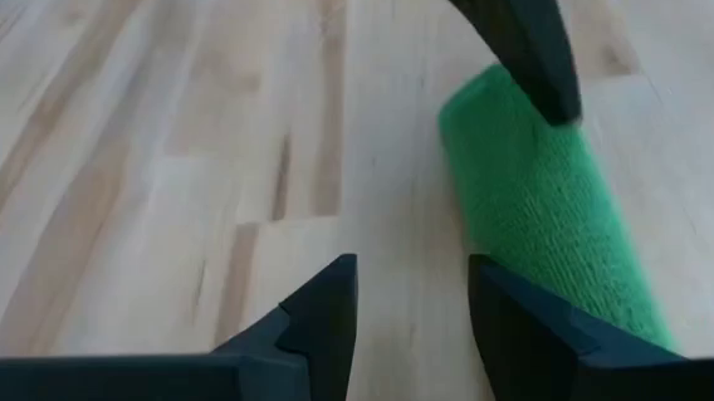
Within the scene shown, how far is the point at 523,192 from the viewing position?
0.323ft

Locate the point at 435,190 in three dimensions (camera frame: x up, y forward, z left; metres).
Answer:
(0.004, 0.153, -0.030)

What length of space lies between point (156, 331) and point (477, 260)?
0.114 m

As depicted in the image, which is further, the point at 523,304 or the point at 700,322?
the point at 700,322

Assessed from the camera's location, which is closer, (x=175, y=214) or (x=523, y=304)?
(x=523, y=304)

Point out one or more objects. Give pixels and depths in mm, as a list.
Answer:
- bandage (546, 225): 93 mm

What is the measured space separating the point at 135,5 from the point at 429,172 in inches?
9.61

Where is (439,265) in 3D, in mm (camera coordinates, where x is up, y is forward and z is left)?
(-22, 137, -28)

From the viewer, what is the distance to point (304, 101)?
0.194 metres

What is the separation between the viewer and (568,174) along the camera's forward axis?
9.6 centimetres

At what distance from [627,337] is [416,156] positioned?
0.365 ft

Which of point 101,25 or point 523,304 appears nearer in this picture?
point 523,304

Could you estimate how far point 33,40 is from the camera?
277 mm

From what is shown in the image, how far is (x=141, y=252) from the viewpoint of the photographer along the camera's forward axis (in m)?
0.166

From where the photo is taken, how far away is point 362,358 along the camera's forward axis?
0.126 meters

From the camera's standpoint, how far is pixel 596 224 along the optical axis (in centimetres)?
9.0

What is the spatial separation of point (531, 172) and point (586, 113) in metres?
0.083

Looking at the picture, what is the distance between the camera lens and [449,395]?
115 millimetres
